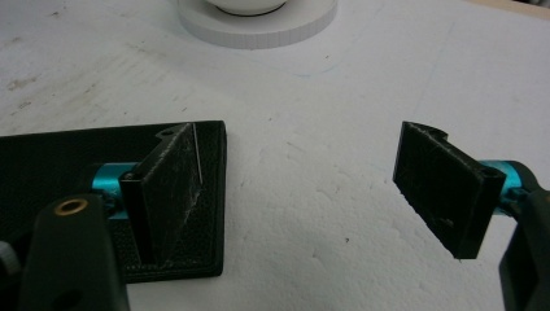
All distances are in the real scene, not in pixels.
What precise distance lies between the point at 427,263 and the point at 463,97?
0.138 metres

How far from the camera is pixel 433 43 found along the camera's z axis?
25.4 centimetres

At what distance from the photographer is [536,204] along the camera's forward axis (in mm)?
66

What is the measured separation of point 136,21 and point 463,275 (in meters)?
0.341

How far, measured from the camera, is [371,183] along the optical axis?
171 millimetres

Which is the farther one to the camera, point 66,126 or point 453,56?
point 453,56

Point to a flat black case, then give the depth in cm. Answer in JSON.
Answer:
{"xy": [65, 161], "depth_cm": 16.4}

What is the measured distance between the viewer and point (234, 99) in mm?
216

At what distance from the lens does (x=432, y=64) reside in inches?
9.31

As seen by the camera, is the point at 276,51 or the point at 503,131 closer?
the point at 503,131

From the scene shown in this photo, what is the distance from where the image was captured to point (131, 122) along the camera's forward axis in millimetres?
204

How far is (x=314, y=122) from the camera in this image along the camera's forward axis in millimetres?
200

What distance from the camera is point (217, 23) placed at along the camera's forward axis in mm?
257

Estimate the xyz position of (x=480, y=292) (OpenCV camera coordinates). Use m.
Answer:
(0.099, 0.066, 0.134)

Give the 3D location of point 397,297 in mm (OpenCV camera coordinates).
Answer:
(59, 68, 133)

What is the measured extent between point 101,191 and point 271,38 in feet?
0.690

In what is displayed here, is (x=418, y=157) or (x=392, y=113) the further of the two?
(x=392, y=113)

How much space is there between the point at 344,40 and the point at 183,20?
6.11 inches
